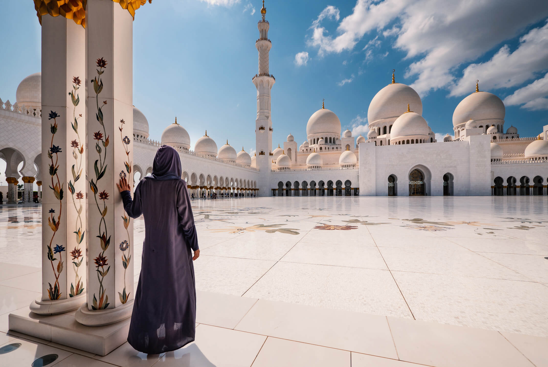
Q1. How far from the camera would you say the woman in purple abaya seen at [164, 257] is?
A) 2.33 metres
B) 18.86 metres
C) 9.39 metres
D) 4.68 metres
A1. A) 2.33 metres

Q2. Camera-to-column base seen at [69, 331] range?
A) 9.94 metres
B) 4.88 metres
C) 2.40 metres
D) 1.18 metres
A2. C) 2.40 metres

Q3. In this picture, how far from the camera is the decorated column seen at [63, 158]?
A) 4.06 metres
B) 2.73 metres
A3. B) 2.73 metres

Q4. Between the decorated column seen at [63, 158] and the spot at pixel [76, 74], what's the distance?
A) 0.80 metres
B) 1.34 metres
A4. A) 0.80 metres

Q5. What's the z-distance of the spot at pixel [76, 74] from the camera?
A) 2.82 metres
B) 5.45 metres
A5. A) 2.82 metres

Q6. Find the distance between the spot at pixel [115, 180] and the camera.
A) 2.52 metres
B) 1.70 metres
C) 1.15 metres
A6. A) 2.52 metres

Q7. Can you estimate how far the column base seen at [69, 331] is from the woman in purple abaya seen at [164, 257]?
A) 0.99 metres
B) 1.54 metres
A7. A) 0.99 metres

